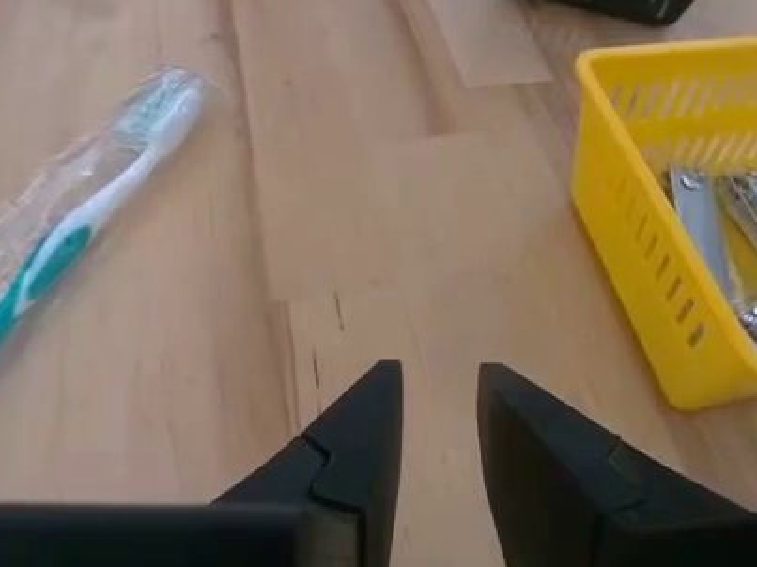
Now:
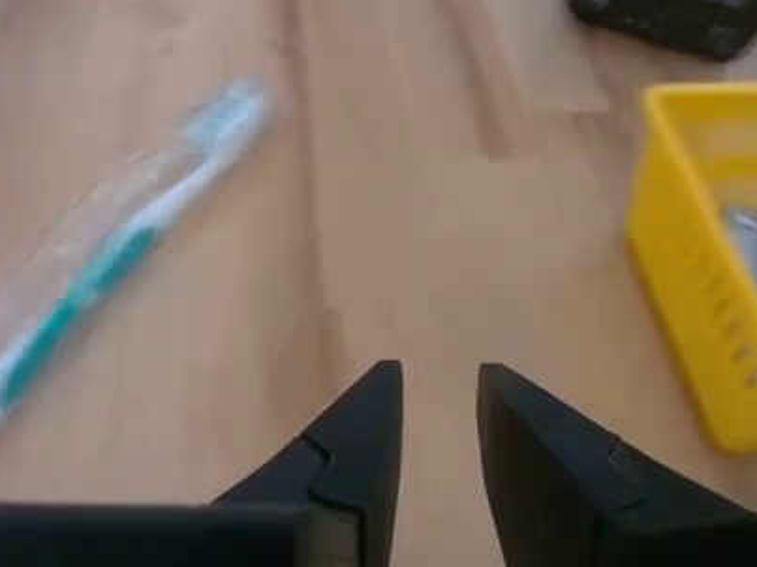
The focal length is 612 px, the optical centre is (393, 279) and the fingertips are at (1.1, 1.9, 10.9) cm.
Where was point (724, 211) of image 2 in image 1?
[666, 173]
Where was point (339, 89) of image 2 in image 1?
[277, 74]
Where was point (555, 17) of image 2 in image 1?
out of view
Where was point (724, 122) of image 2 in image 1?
[656, 84]
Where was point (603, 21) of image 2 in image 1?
out of view
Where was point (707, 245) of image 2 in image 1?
[646, 207]
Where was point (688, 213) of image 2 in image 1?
[626, 176]
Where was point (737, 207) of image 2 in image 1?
[678, 168]
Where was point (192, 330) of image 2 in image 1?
[134, 328]
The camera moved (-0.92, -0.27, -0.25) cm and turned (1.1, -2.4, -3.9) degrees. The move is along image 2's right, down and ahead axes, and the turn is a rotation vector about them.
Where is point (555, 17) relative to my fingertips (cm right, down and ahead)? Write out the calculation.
Match in image 1: out of view, so can't triangulate
Estimated depth ≈ 30.7 cm
Right of the camera ≈ 8.2 cm
Down from the camera ≈ -13.3 cm
Offset = (right, down, depth) − fingertips = (8.2, -13.3, 30.7) − (1.1, 1.9, 10.9) = (7.1, -15.2, 19.8) cm
Between the fingers? no
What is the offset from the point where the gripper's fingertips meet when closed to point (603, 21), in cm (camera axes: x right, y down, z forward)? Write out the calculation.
Match in image 1: out of view, so can't triangulate
Estimated depth ≈ 30.0 cm
Right of the camera ≈ 10.4 cm
Down from the camera ≈ -12.8 cm
Offset = (right, down, depth) − fingertips = (10.4, -12.8, 30.0) − (1.1, 1.9, 10.9) = (9.3, -14.7, 19.1) cm
Between the fingers? no
